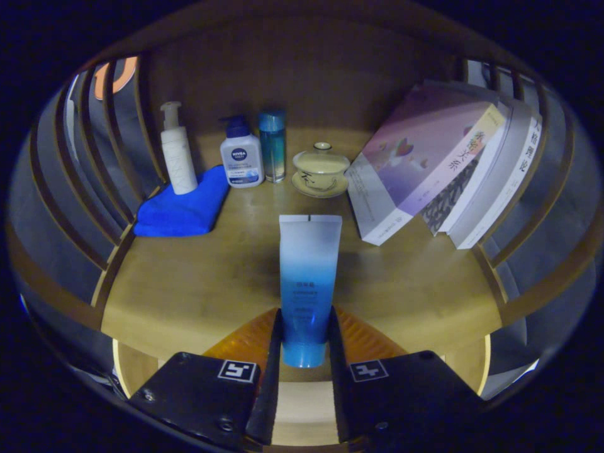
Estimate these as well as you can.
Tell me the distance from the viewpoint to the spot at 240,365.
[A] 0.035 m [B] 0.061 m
[B]
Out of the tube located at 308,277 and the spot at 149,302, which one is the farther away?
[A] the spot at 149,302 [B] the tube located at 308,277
[A]
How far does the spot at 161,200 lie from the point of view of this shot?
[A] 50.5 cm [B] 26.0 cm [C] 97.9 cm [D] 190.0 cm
[B]
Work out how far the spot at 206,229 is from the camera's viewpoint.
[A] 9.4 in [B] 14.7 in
[A]
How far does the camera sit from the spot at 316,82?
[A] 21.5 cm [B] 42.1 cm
[A]
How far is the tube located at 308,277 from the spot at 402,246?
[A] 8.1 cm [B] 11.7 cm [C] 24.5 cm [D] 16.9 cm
[D]
